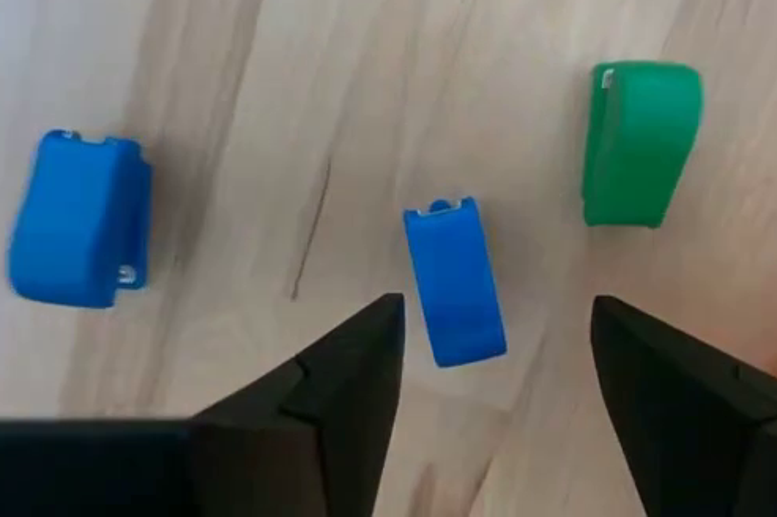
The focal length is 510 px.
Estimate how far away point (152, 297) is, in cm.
13.1
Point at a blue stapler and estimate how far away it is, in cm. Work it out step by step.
Position in the image: (82, 227)
Edge pixels: (72, 304), (92, 144)
Apparent size = √((92 - 72)² + (304 - 144)²) = 161 px
Physical size ≈ 3.4 cm
Distance = focal length · physical size / apparent size = 510 · 3.4 / 161 = 10.8 cm
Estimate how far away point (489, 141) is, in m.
0.126
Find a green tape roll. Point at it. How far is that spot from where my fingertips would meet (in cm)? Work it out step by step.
Where the fingertips would meet: at (505, 320), depth ≈ 10.9 cm
Green tape roll: at (645, 92), depth ≈ 10.5 cm
Forward = object depth - fingertip depth = 10.5 - 10.9 = -0.4 cm
Right of the fingertips ≈ 2.9 cm
Down from the fingertips ≈ -4.8 cm
Distance = √(forward² + right² + down²) = √((-0.4)² + 2.9² + (-4.8)²) = 5.6 cm
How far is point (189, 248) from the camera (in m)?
0.129
